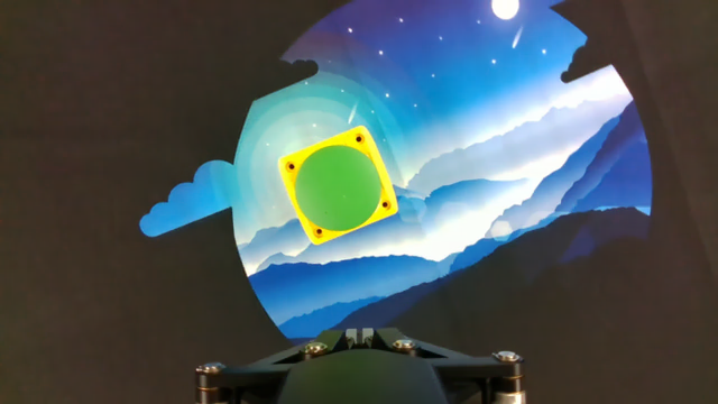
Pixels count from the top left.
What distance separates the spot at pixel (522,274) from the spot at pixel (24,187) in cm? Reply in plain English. Straight line: 43.0 cm.
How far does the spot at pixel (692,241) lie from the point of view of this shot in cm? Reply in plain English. About 44.9 cm from the camera.
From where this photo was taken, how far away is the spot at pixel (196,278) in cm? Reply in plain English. Around 43.8 cm.
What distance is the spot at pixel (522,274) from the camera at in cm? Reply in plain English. It's about 44.8 cm away.
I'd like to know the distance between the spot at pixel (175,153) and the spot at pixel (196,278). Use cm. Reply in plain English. I get 10.8 cm.
